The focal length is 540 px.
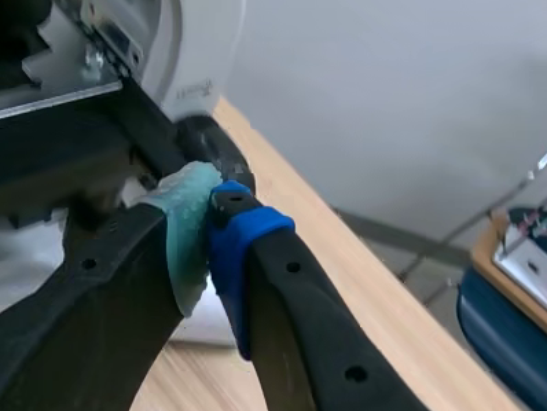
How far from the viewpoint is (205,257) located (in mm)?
127

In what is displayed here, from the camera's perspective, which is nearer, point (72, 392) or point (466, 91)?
point (72, 392)

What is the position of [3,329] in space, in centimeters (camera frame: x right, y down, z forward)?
(-3.7, 1.7, 7.2)

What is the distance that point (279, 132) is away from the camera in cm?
128.8

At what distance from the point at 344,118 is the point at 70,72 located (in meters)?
1.076

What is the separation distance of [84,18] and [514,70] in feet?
3.583

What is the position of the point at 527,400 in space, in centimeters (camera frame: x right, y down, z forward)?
(42.7, 32.9, 91.7)

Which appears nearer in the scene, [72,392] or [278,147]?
[72,392]

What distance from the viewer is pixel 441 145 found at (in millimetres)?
1310

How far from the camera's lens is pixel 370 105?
122.9cm

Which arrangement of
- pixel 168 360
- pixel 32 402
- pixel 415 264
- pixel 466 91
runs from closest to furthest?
pixel 32 402 → pixel 168 360 → pixel 466 91 → pixel 415 264

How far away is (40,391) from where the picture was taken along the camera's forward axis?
0.069m

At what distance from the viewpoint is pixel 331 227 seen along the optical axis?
0.502m

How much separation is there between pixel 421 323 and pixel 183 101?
305mm

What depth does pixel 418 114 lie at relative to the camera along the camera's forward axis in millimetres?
1247

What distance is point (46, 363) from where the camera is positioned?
7.0 centimetres

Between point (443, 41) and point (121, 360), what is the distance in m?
1.136

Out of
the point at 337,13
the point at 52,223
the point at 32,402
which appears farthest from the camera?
the point at 337,13

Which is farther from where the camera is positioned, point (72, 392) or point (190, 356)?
point (190, 356)

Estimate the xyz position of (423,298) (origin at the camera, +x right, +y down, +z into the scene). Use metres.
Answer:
(0.428, 0.266, 1.549)

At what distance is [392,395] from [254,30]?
1089mm

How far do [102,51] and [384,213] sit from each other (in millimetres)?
1325

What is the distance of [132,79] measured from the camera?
0.775 feet
